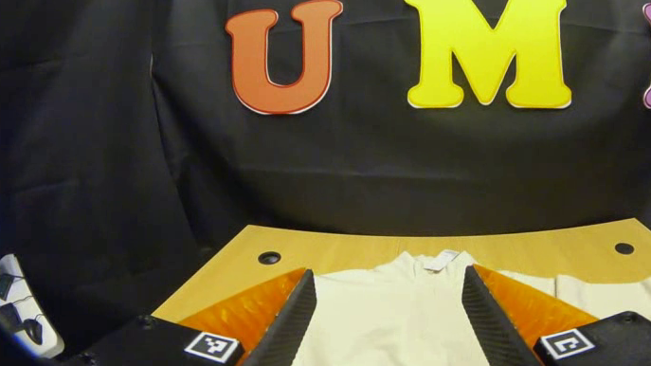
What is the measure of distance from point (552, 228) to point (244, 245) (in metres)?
0.746

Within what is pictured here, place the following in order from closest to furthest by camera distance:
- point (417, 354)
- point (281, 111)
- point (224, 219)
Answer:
point (417, 354)
point (281, 111)
point (224, 219)

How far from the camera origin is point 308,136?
659 millimetres

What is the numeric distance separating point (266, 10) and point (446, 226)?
704mm

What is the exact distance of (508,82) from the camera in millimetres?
466

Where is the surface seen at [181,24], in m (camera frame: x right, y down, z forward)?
(-0.417, -0.450, 0.644)

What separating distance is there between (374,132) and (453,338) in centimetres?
45.7

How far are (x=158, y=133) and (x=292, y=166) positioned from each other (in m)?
0.424

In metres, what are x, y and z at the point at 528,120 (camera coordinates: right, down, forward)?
(0.387, -0.130, 0.477)

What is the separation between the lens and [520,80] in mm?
452

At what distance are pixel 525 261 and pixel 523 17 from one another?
558 mm

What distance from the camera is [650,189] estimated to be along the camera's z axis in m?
0.418

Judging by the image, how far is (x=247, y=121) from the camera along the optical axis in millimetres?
698

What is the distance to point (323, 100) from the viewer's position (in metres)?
0.621

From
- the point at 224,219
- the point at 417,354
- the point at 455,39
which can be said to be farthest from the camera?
the point at 224,219

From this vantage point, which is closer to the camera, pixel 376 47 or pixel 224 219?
pixel 376 47

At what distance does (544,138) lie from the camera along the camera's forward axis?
478 mm

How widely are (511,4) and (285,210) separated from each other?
0.733 metres

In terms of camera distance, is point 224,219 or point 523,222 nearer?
point 523,222

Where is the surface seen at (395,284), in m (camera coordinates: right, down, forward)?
(0.118, 0.213, 0.514)

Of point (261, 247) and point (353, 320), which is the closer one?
point (353, 320)

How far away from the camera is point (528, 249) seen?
0.523m

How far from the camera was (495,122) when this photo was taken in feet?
1.651
